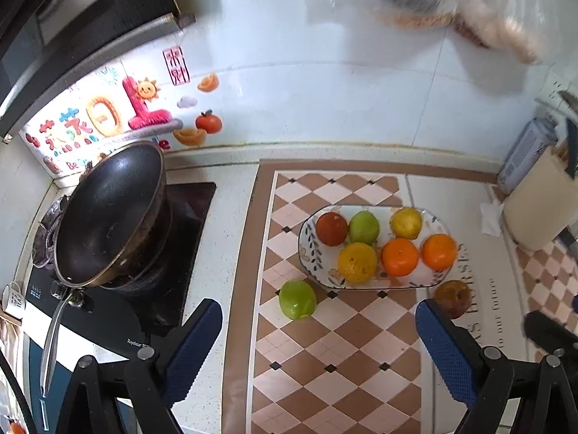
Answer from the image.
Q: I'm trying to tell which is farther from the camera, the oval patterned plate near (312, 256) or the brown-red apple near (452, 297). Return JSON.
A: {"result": "oval patterned plate"}
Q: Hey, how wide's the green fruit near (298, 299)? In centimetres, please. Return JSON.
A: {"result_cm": 5.6}
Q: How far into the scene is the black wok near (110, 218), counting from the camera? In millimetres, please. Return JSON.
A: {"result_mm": 396}
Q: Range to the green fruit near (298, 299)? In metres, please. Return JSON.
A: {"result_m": 0.341}
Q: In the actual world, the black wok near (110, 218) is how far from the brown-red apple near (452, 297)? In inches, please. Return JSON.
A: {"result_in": 26.4}
